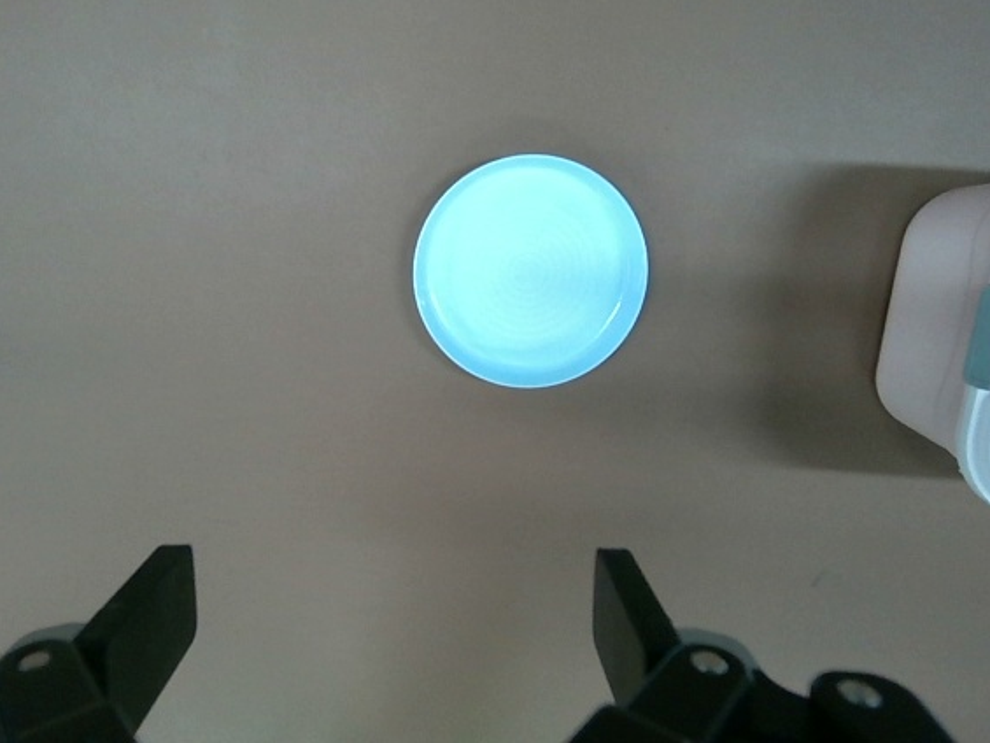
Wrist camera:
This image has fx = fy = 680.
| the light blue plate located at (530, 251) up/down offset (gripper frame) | Up by 9.1 centimetres. |
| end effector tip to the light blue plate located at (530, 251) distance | 41.4 centimetres. |
